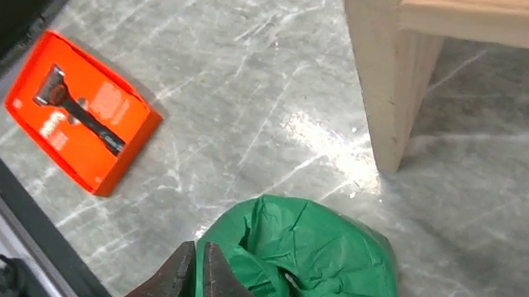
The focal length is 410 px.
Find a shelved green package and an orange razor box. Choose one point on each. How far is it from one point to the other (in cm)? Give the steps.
Shelved green package: pixel (314, 264), depth ≈ 18.9 cm
Orange razor box: pixel (78, 110), depth ≈ 40.6 cm
Offset across the image ≈ 21.7 cm
Depth offset = 40.6 - 18.9 = 21.7 cm
Straight-line distance = sqrt(offset across the image^2 + depth offset^2) = sqrt(21.7^2 + 21.7^2) = 30.7 cm
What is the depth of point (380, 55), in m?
0.127
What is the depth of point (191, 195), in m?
0.358
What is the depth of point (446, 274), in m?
0.271
